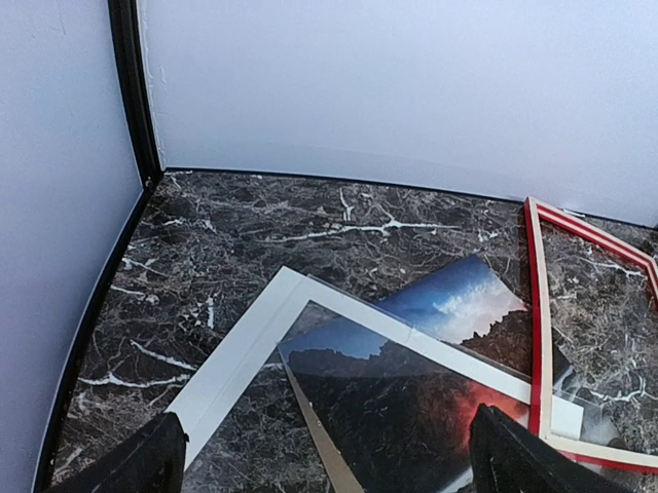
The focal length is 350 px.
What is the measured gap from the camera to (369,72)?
43.6 cm

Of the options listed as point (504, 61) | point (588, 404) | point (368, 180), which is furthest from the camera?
point (368, 180)

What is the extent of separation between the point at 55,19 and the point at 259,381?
1.405ft

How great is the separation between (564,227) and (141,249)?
681 mm

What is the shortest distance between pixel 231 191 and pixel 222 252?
116mm

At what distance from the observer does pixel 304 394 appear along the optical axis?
1.009ft

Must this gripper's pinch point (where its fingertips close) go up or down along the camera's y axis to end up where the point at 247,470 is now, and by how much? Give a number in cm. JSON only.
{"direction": "down", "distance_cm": 13.7}

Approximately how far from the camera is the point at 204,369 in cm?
31.6

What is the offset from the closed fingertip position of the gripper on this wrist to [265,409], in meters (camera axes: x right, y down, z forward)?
(-0.052, 0.094, 0.206)

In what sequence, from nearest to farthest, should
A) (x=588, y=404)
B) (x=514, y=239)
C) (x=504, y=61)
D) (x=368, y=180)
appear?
(x=588, y=404) < (x=504, y=61) < (x=514, y=239) < (x=368, y=180)

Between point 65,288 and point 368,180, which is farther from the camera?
point 368,180

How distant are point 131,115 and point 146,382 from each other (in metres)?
0.376

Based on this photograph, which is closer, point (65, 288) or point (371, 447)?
point (371, 447)

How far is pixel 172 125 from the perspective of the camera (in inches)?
19.25

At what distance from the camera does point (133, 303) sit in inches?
13.92

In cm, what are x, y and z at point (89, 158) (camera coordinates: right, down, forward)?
(-29.0, -11.2, 37.0)

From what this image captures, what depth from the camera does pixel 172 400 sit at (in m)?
0.290

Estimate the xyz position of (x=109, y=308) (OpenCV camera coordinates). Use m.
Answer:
(-0.236, 0.068, 0.344)

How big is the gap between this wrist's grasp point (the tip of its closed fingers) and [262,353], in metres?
0.255

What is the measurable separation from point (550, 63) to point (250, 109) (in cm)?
45.8

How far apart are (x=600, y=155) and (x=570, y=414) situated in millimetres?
483

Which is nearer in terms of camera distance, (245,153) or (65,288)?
(65,288)

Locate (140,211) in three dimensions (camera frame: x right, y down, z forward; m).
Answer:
(-0.259, -0.053, 0.462)

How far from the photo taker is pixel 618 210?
59.5cm

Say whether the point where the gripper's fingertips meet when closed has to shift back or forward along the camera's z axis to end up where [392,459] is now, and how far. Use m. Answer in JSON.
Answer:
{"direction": "forward", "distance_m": 0.179}

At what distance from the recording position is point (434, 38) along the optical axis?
39.5 centimetres

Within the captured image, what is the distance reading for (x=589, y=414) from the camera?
0.977 feet
